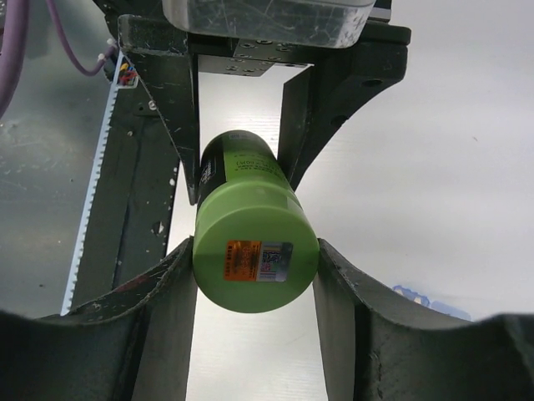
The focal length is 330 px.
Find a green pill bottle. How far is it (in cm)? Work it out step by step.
Position in the image: (256, 246)
Edges: (196, 217), (310, 227)
Size in pixels = sqrt((310 - 196)**2 + (227 - 217)**2) = 114 px
Physical size ~ 4.5 cm
Depth = focal length * physical size / size in pixels = 330 * 4.5 / 114 = 13.0 cm
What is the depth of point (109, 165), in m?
0.46
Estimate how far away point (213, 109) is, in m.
0.47
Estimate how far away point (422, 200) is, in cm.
39.4
